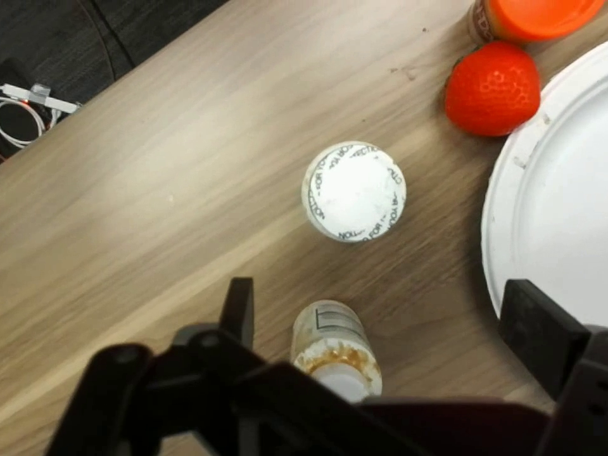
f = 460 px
Tell me: the spot at (123, 61) or the spot at (483, 236), which is nearer the camera?
the spot at (483, 236)
distance from camera to the spot at (354, 228), in m?
around 0.190 meters
What is the true 3D distance from the spot at (354, 228) to the spot at (168, 402), in m?
around 0.105 meters
Checking: how far is the spot at (28, 126) from my camera right now, in m?
around 1.345 meters
Depth-wise, which is further back, the spot at (370, 291) or the spot at (246, 329)?
the spot at (370, 291)
Range to the spot at (168, 402), in m?
around 0.110 meters
